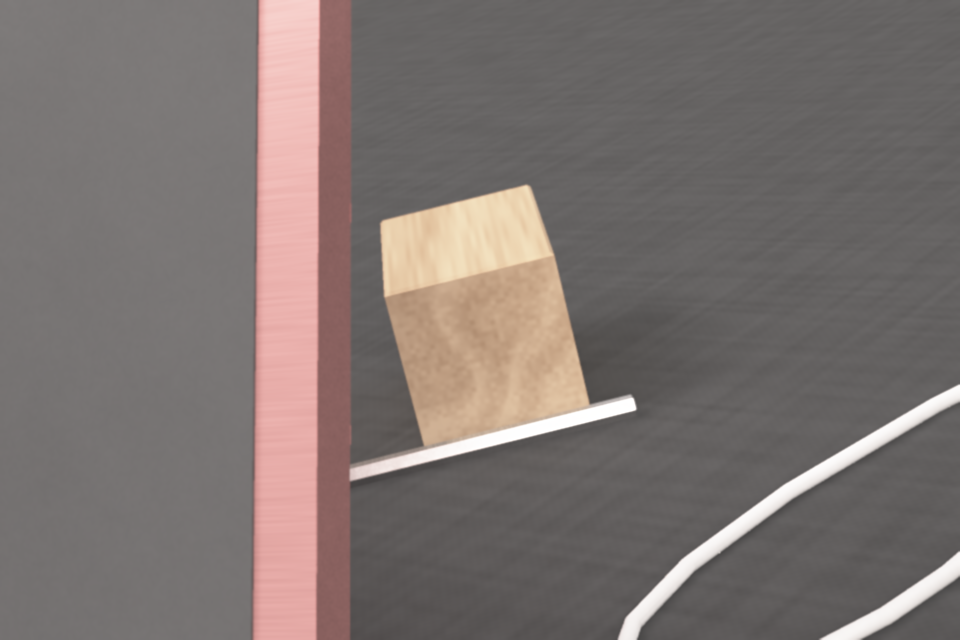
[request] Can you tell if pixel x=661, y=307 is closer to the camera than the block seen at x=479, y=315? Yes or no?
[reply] no
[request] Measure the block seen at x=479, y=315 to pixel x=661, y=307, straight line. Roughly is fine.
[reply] 3 inches
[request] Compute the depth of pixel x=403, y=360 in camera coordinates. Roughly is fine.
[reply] 18 inches
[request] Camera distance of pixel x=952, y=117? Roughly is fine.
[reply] 25 inches
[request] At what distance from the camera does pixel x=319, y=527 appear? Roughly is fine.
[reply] 10 inches
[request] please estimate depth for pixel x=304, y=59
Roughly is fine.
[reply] 10 inches
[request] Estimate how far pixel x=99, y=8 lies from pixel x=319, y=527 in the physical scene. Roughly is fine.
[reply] 3 inches
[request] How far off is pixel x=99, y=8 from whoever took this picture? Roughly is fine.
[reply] 11 inches
